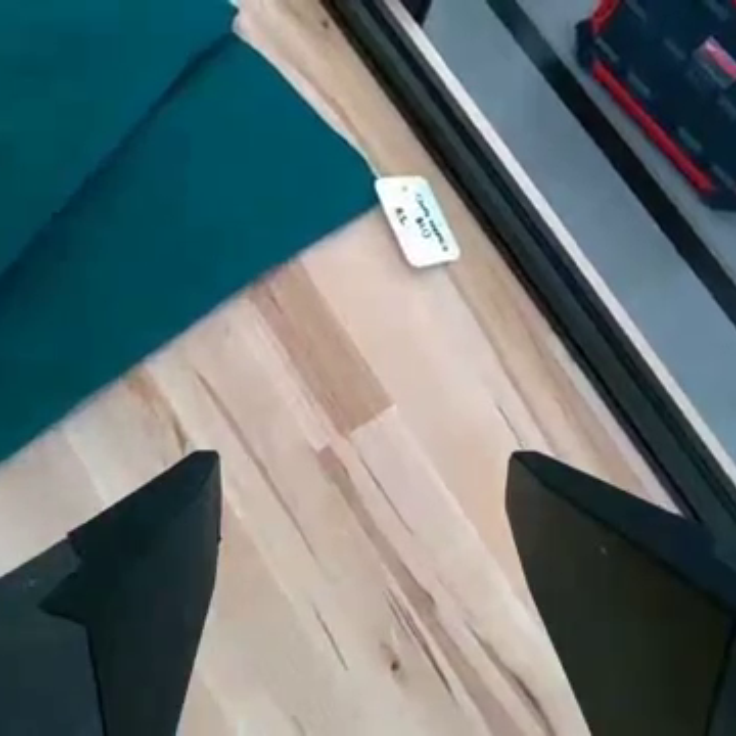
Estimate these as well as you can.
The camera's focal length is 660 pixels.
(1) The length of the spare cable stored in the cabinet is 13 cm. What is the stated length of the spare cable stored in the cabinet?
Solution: The spare cable is stated to be 13 cm long.
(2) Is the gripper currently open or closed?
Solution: The gripper is open.
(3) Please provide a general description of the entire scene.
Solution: A piece of teal fabric with a small white tag at its corner lies on a light wooden surface, with two dark gripper fingers in the foreground. A black edge or rail runs diagonally along the right side of the surface. Beyond it, a grey area with a dark stripe and a black and red item are visible.
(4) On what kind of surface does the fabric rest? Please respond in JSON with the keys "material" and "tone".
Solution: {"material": "wood", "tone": "light"}
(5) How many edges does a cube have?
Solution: A cube has twelve edges.
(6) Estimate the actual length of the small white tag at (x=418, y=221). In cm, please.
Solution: 5.2
